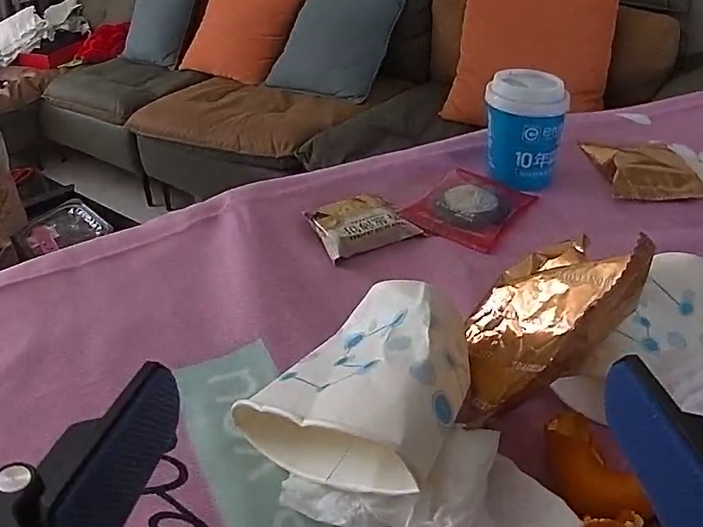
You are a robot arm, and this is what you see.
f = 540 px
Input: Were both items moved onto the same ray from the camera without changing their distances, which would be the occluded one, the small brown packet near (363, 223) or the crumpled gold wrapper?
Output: the small brown packet
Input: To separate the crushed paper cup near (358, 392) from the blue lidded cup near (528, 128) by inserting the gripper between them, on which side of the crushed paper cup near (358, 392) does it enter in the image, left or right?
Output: right
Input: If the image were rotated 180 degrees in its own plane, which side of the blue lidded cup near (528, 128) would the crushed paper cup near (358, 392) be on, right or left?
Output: right
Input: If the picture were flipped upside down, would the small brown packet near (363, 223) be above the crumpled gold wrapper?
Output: no
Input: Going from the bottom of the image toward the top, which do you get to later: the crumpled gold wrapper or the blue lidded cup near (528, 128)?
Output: the blue lidded cup
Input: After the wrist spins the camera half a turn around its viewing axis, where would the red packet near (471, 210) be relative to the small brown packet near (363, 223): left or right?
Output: left
